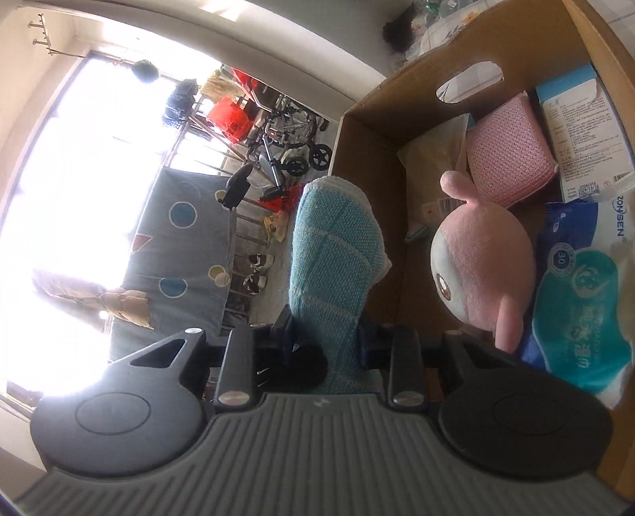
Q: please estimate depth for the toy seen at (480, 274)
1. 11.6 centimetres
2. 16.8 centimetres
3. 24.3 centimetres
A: 2
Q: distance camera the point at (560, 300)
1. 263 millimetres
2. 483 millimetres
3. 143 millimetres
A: 3
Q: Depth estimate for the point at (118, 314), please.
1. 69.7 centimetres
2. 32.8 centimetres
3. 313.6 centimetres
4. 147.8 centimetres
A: 4
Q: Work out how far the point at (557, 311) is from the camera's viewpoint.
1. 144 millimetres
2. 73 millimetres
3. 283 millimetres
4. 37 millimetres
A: 1
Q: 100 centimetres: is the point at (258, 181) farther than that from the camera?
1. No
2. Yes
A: 2
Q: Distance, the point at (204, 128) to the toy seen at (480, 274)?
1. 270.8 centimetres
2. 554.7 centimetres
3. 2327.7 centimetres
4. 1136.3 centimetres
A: 1
